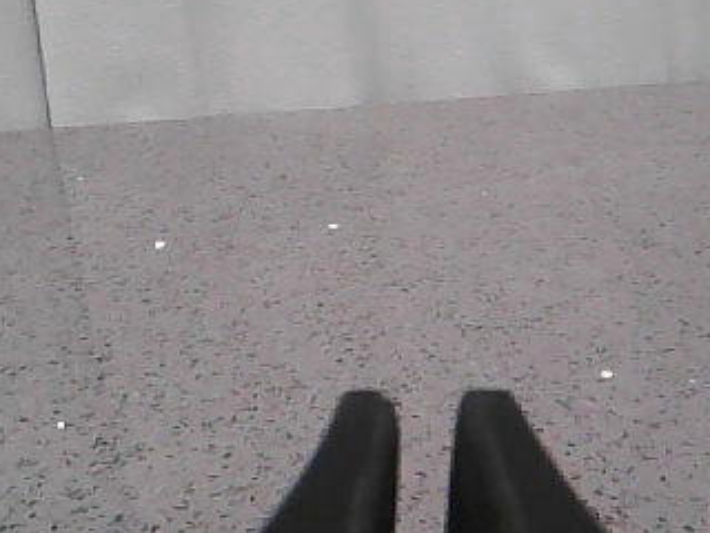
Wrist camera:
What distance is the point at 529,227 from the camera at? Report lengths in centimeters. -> 45 cm.
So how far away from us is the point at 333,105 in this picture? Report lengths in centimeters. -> 63 cm.
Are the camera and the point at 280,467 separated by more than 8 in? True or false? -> True.
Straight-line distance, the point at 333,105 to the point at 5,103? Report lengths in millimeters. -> 181 mm.
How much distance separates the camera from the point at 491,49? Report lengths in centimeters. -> 62 cm.
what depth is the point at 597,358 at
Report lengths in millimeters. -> 347 mm.
